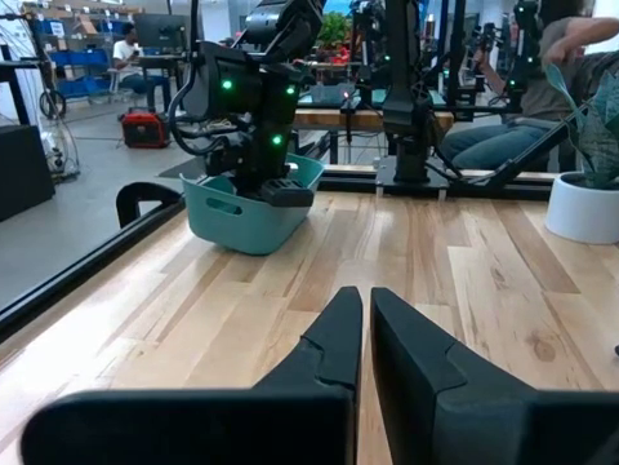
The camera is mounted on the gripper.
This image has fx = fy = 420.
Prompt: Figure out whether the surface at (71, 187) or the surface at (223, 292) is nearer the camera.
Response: surface at (223, 292)

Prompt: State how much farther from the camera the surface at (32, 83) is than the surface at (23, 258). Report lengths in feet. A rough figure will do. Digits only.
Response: 5

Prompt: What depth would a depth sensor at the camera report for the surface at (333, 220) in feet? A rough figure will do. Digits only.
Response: 2

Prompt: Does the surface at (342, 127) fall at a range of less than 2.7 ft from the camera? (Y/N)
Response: N

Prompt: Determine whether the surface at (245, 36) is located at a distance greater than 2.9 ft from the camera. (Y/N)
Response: N

